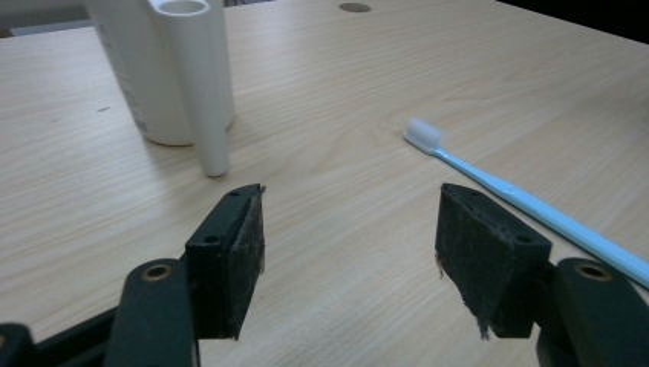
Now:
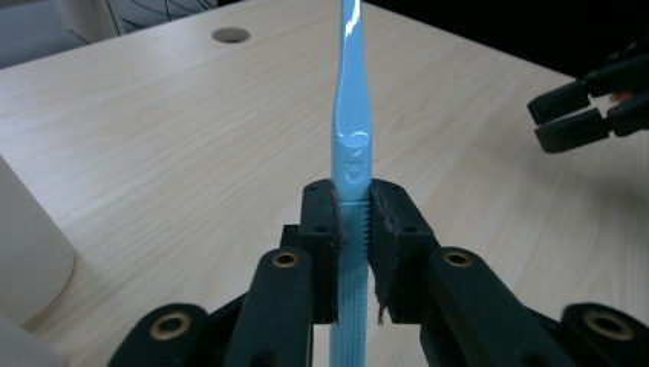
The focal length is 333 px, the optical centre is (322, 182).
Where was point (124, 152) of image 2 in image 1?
[269, 65]
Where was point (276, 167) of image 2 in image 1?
[392, 90]
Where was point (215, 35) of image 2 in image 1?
[341, 7]
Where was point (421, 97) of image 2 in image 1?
[534, 61]
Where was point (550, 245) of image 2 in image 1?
out of view
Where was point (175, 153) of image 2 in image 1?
[308, 71]
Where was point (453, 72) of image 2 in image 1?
[571, 48]
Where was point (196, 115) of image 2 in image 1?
[325, 51]
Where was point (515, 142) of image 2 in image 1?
[640, 106]
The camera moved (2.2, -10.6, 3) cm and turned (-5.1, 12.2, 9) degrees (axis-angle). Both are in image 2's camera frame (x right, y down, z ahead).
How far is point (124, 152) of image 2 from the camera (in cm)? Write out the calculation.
Match in image 1: (269, 65)
Lens distortion: small
Without the rotation = (269, 65) rotated by (5.1, -12.2, -9) degrees = (167, 38)
Parallax in y = 38 - 152 = -114 px
Pixels from centre = 38 - 182 = -144 px
Depth = (focal length × move down - pixels from centre × move ahead) / parallax = (333 × (-10.6) - (-144) × 3) / (-114) = (-3529.8 - (-432)) / (-114) = -3097.8 / (-114) = 27.2 cm
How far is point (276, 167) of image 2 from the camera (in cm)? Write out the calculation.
Match in image 1: (392, 90)
Lens distortion: small
Without the rotation = (392, 90) rotated by (5.1, -12.2, -9) degrees = (304, 55)
Parallax in y = 55 - 167 = -112 px
Pixels from centre = 55 - 182 = -127 px
Depth = (focal length × move down - pixels from centre × move ahead) / parallax = (333 × (-10.6) - (-127) × 3) / (-112) = (-3529.8 - (-381)) / (-112) = -3148.8 / (-112) = 28.1 cm
